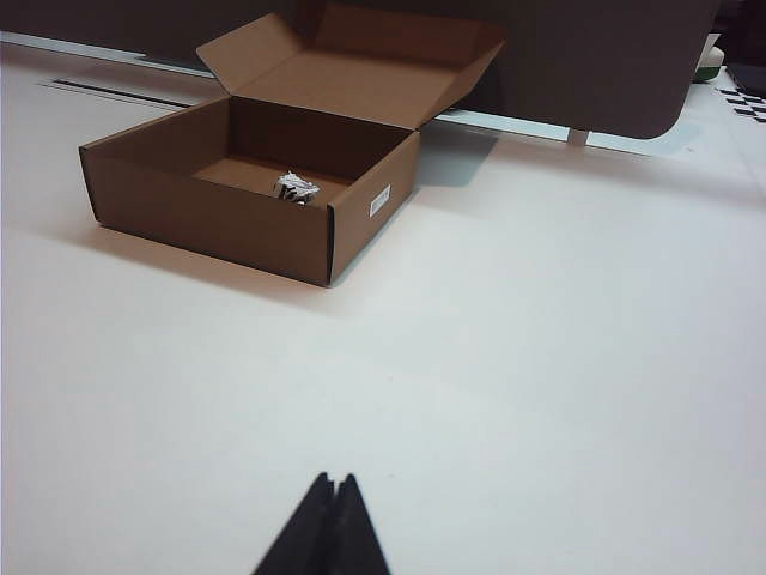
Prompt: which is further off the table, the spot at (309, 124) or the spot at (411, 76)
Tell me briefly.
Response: The spot at (411, 76) is higher.

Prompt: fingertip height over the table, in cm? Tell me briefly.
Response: The tips are 13.5 centimeters up.

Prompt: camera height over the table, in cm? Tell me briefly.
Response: The camera is at 22.0 centimeters.

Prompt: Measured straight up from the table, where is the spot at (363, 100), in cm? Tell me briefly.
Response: Its height is 6.4 centimeters.

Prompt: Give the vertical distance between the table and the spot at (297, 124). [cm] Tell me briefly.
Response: It's 4.6 centimeters up.

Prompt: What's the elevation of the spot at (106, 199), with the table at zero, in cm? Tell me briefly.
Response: It's 2.7 centimeters up.

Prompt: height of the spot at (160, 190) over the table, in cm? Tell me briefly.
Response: Its height is 4.6 centimeters.

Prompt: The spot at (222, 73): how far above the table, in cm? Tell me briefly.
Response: It's 7.3 centimeters up.

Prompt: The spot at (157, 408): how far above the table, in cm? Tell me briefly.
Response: It's 0.0 centimeters up.

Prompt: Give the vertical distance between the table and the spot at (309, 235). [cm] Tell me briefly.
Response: Its height is 4.0 centimeters.

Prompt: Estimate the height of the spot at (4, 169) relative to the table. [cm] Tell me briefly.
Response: It's 0.0 centimeters up.

